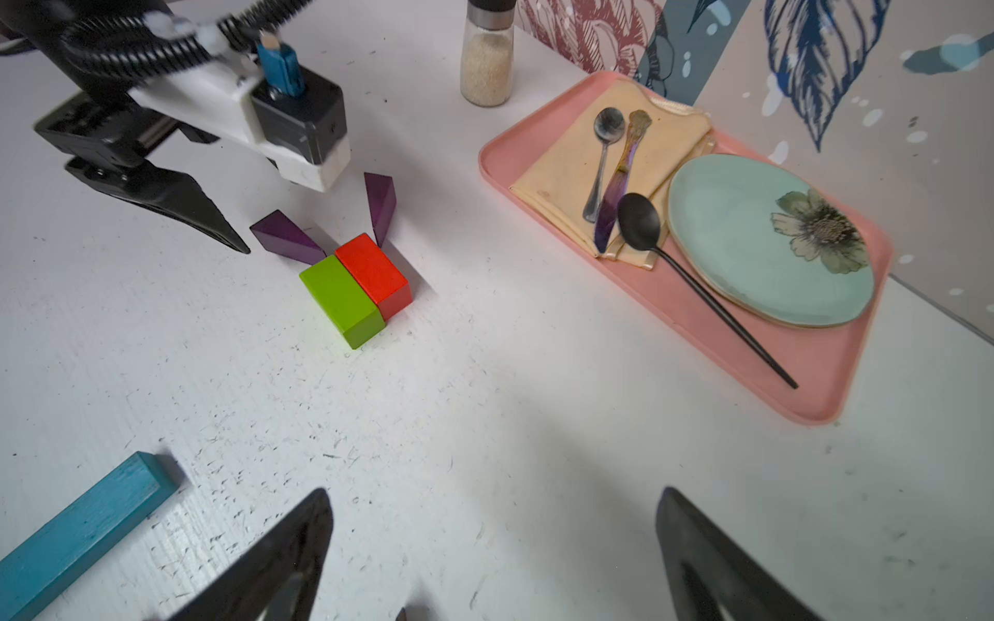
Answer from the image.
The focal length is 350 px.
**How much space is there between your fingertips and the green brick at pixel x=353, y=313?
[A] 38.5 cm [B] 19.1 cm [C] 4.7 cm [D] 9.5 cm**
B

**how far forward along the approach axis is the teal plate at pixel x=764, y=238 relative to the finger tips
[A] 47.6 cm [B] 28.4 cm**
B

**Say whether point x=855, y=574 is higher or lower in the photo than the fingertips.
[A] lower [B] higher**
A

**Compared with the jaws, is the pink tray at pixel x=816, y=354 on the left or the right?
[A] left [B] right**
B

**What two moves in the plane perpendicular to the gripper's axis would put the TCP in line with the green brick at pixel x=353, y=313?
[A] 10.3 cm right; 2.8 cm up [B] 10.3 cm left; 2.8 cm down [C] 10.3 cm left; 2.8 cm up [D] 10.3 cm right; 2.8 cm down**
B

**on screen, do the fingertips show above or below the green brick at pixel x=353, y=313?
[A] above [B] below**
B

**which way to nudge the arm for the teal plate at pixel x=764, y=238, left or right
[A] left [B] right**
B

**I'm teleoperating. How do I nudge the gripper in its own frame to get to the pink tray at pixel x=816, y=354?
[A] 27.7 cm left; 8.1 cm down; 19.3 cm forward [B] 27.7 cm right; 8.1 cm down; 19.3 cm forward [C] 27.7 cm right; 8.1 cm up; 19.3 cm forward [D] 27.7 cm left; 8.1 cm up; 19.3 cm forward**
B

